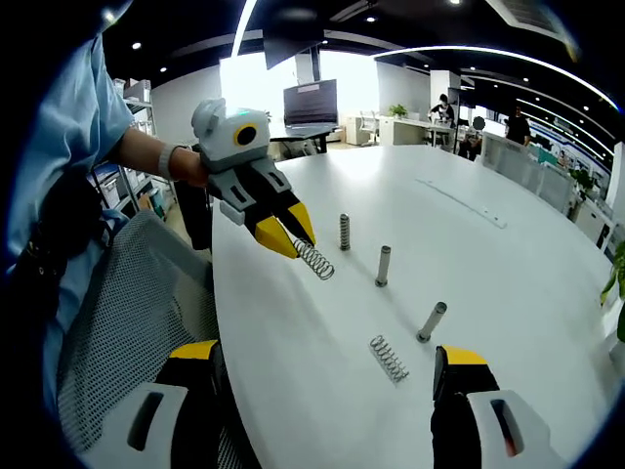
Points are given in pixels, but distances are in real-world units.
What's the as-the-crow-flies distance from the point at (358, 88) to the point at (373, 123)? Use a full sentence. The 3D distance between the point at (358, 88) and the point at (373, 123) comes to 1.07 m.
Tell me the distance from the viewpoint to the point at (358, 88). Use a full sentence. The point at (358, 88) appears at a camera distance of 3.57 m.
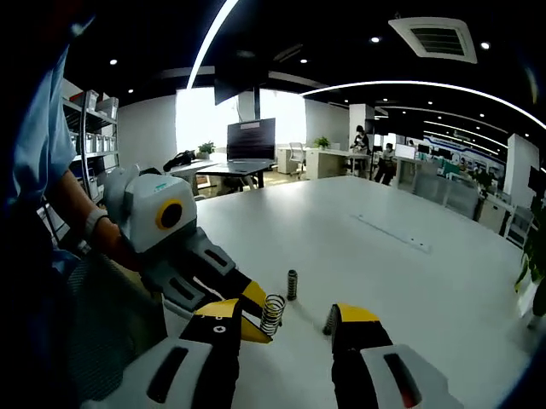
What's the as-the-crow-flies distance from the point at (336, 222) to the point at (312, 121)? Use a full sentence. The 3D distance between the point at (336, 222) and the point at (312, 121) comes to 5.33 m.
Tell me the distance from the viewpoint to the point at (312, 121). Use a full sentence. The point at (312, 121) appears at a camera distance of 4.91 m.
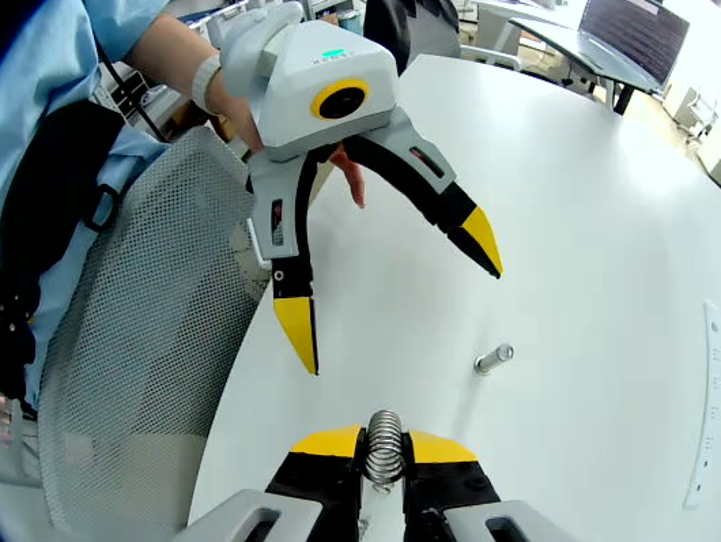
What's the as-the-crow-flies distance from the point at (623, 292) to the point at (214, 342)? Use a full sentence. The 3D distance between the point at (623, 292) and the point at (214, 342) comes to 0.46 m.
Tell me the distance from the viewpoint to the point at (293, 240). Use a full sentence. The point at (293, 240) appears at a camera distance of 0.15 m.
